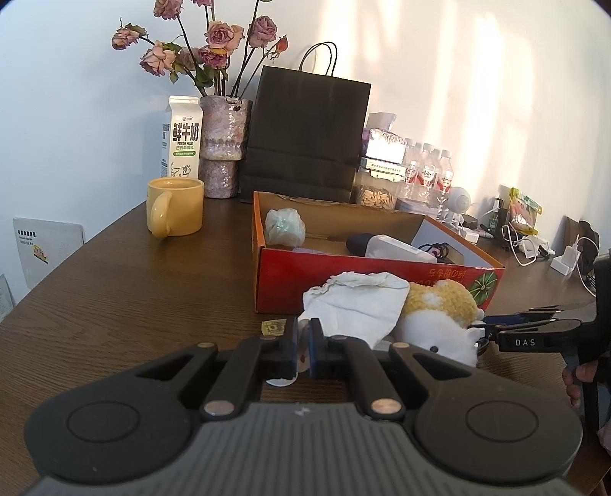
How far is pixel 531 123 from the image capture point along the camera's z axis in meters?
0.709

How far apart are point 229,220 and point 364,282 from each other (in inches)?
13.58

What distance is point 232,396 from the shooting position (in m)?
0.062

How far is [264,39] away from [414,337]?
573 millimetres

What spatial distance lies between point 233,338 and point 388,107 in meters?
0.718

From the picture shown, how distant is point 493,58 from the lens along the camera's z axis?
61.5 cm

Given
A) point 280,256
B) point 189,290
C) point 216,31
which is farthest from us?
point 216,31

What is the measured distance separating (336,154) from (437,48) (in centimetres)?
49.9

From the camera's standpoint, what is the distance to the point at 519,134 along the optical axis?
72.8 centimetres

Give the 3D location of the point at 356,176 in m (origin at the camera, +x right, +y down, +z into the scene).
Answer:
(0.126, -0.188, 0.662)

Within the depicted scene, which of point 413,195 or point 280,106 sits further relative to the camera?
point 413,195

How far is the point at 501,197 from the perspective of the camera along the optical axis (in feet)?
2.687

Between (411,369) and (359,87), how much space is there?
64.3cm

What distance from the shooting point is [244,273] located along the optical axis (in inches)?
13.93

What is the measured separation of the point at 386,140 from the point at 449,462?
2.144ft

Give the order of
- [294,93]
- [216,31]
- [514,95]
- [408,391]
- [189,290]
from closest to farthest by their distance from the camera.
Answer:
[408,391] < [189,290] < [216,31] < [294,93] < [514,95]

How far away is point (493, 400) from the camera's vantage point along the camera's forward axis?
5.3cm

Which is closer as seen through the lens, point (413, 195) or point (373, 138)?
point (373, 138)

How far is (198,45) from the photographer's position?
0.564 meters

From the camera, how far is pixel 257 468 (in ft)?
0.131

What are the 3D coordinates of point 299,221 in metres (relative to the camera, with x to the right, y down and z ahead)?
(-0.006, -0.049, 0.421)

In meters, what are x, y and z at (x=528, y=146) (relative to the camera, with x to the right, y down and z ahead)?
(0.822, -0.398, 0.747)

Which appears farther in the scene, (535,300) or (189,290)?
(535,300)
